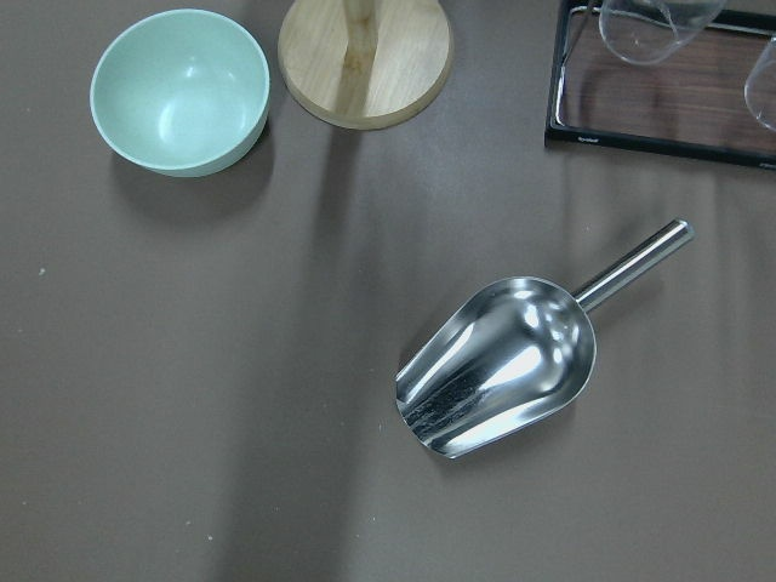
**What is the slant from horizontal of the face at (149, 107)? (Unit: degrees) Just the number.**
45

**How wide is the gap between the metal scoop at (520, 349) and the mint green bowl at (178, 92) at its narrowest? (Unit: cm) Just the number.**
19.3

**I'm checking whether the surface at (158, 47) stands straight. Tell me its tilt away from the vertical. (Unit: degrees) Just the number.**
25

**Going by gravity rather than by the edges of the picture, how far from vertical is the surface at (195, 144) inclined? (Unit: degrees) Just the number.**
85

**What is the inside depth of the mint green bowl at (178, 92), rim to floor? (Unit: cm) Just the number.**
5.0

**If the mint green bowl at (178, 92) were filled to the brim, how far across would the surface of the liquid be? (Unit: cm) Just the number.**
12.8

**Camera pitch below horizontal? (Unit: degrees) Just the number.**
77

